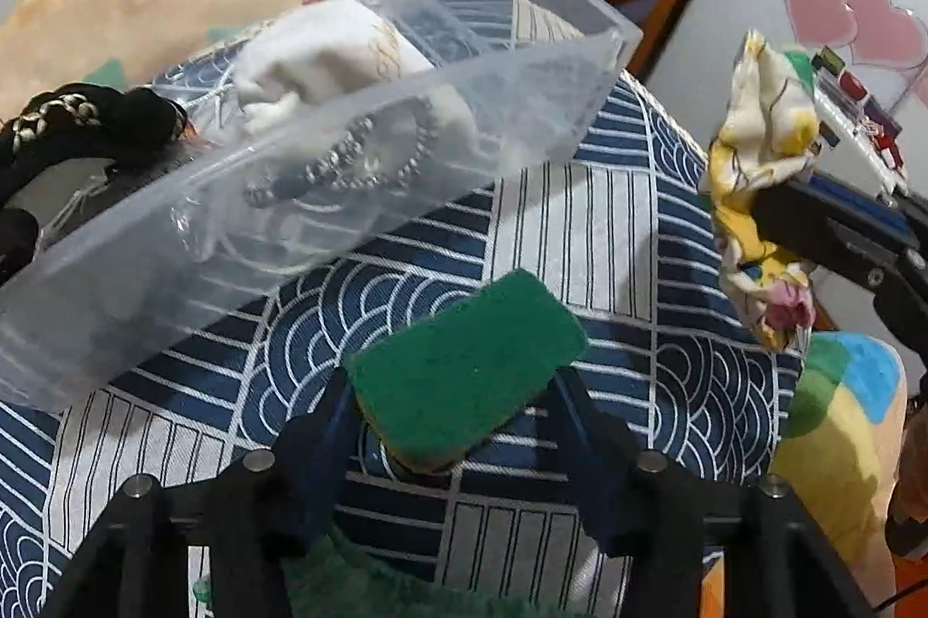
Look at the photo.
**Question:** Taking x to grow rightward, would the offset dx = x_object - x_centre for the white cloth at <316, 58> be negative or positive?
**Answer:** negative

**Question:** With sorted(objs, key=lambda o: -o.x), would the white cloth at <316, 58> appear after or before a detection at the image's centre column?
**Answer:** after

